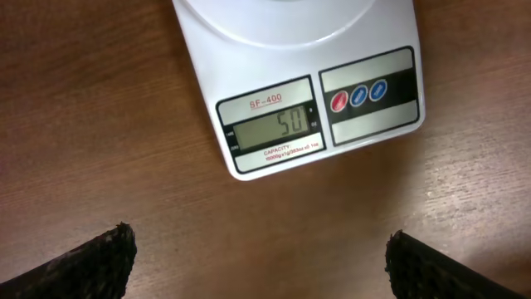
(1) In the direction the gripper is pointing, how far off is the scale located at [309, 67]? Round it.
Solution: 5 inches
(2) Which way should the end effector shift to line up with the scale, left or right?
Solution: right
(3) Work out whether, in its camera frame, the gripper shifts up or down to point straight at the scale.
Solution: up
